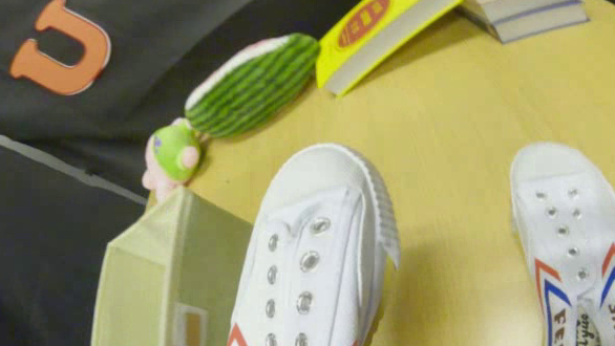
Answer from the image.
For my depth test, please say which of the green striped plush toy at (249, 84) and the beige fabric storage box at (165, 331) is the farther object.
The green striped plush toy

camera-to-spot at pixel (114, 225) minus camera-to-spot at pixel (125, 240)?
696 millimeters

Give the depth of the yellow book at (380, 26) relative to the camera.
441 millimeters

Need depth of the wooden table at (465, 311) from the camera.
234 millimeters

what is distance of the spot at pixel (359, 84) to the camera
545 millimeters

